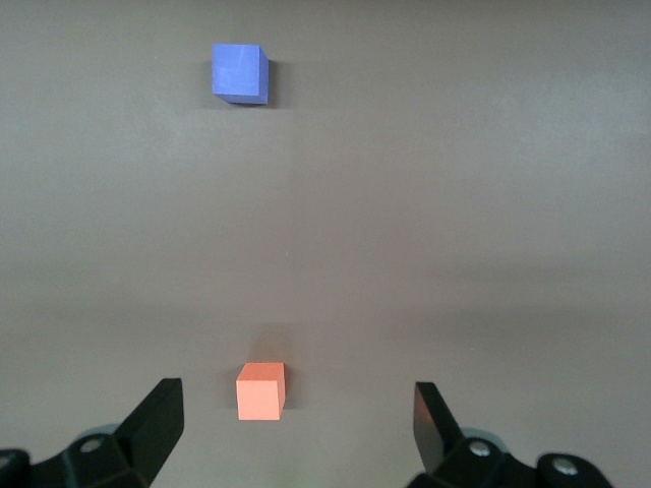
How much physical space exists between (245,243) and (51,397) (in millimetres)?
425

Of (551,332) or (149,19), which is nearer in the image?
(149,19)

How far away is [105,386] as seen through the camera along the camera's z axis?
25.18 inches

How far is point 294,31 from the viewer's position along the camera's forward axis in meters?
0.53

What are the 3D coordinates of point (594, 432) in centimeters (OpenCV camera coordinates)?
(42.7, 30.0, 62.5)

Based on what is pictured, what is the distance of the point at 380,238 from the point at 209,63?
1.135 ft

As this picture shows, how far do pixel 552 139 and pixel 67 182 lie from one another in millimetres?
706

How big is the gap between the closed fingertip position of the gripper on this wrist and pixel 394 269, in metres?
0.44

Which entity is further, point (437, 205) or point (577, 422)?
point (577, 422)

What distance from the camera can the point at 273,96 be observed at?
1.803 feet

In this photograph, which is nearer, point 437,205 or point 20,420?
point 437,205

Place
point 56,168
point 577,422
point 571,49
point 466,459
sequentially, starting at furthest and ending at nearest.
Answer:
1. point 577,422
2. point 56,168
3. point 571,49
4. point 466,459

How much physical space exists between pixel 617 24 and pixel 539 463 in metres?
0.64

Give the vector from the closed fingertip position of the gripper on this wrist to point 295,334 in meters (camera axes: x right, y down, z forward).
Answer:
(-0.040, 0.079, 0.448)

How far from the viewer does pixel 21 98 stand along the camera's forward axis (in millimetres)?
561

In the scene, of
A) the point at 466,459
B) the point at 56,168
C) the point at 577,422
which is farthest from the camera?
the point at 577,422

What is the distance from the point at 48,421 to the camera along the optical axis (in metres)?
0.65

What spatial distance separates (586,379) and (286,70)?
0.65 meters

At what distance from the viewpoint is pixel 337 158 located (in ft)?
1.84

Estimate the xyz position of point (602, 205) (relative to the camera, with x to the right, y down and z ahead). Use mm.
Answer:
(395, -57, 561)

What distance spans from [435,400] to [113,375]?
2.151 ft

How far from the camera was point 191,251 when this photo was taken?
23.38 inches

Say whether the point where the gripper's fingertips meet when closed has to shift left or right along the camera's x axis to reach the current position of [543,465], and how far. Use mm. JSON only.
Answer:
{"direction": "right", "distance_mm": 65}

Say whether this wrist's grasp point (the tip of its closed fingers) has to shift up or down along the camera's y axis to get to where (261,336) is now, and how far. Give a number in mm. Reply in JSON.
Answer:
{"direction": "down", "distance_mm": 81}

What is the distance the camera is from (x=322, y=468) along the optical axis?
0.65 metres

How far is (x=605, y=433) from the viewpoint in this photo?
0.62 metres

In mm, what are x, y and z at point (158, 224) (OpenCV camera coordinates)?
(-255, -32, 588)
